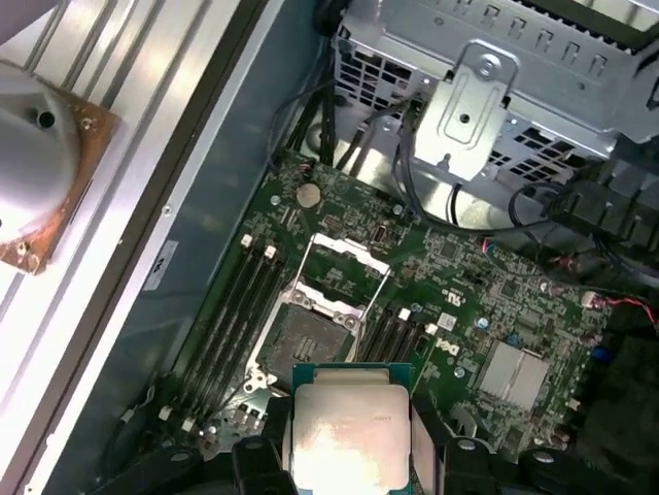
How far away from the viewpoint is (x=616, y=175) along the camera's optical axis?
0.851 feet

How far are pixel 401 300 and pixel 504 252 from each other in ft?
0.308

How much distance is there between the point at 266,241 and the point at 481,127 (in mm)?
181

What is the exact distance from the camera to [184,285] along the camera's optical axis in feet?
0.897

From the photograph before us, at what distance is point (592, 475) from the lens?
9.8cm

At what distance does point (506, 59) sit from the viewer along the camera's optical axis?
0.259 metres

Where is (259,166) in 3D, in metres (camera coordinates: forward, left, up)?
(0.320, 0.053, 0.067)

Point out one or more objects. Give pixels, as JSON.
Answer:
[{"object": "cpu cover", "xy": [348, 257]}]

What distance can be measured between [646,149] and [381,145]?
18.6cm

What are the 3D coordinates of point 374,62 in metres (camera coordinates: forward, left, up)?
(0.277, -0.032, 0.129)

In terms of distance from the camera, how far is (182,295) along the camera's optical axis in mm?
281

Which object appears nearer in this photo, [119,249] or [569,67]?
[119,249]

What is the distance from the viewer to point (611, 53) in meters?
0.257

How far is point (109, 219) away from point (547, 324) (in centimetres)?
38.2

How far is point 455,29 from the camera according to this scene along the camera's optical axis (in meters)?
0.261

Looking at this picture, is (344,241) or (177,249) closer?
(177,249)

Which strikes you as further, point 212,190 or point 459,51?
point 459,51

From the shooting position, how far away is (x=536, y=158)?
0.302m
